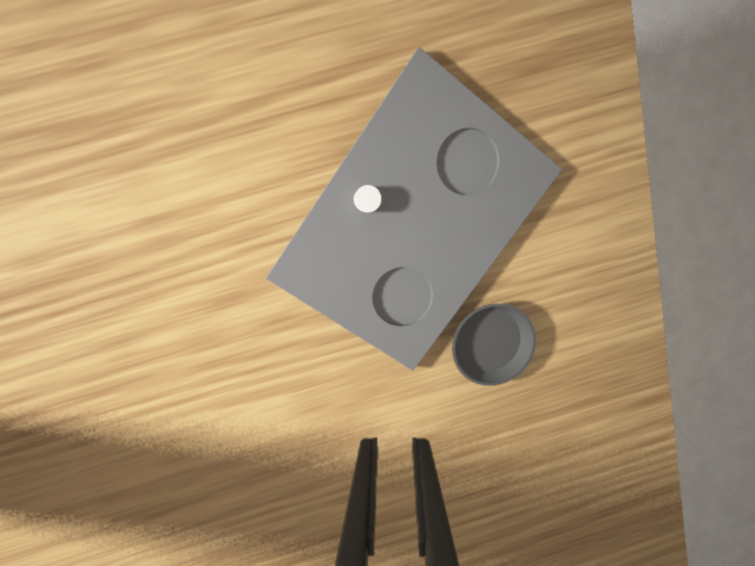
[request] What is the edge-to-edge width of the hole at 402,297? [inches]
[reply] about 1.8 inches
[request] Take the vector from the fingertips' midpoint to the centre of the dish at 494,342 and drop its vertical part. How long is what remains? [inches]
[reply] about 4.4 inches
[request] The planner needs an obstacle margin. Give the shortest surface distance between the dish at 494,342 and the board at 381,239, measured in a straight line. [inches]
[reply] about 0.3 inches
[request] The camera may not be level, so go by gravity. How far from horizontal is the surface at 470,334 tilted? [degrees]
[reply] about 0 deg
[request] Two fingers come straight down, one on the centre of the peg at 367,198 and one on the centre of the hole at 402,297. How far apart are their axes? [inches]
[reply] about 3.1 inches
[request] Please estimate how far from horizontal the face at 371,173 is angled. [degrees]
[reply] about 0 deg
